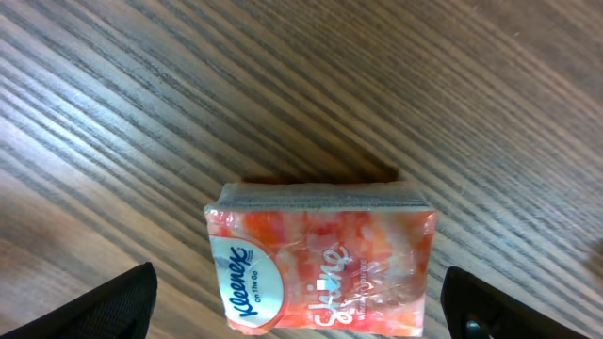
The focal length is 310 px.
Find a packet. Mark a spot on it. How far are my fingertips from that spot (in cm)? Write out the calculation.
Where the fingertips would meet: at (298, 280), depth ≈ 9.5 cm
Packet: at (321, 245), depth ≈ 9.9 cm
Ahead = object depth − fingertip depth = 9.9 − 9.5 = 0.4 cm
Right of the fingertips ≈ 0.8 cm
Down from the fingertips ≈ -1.0 cm
Straight-line distance = √(ahead² + right² + down²) = √(0.4² + 0.8² + (-1.0)²) = 1.3 cm
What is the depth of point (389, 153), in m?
0.12
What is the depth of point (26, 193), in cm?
13.8
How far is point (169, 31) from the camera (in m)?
0.12
